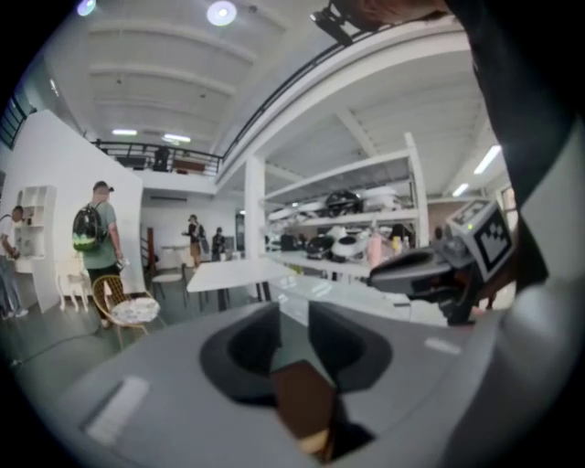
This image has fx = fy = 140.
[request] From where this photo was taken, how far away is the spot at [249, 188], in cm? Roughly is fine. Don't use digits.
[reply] Two hundred seven centimetres
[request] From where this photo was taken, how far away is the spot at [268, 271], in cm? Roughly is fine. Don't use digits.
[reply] One hundred one centimetres
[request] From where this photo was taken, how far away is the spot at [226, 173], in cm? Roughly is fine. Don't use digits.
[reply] Three hundred four centimetres
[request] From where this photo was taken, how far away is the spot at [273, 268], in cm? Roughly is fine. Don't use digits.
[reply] One hundred ten centimetres
